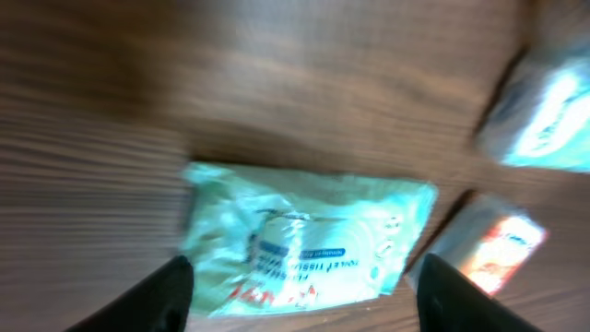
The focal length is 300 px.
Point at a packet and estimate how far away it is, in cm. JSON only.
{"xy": [301, 238], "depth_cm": 13.4}
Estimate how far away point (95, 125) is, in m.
0.116
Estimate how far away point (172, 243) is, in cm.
14.7
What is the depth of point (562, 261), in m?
0.262
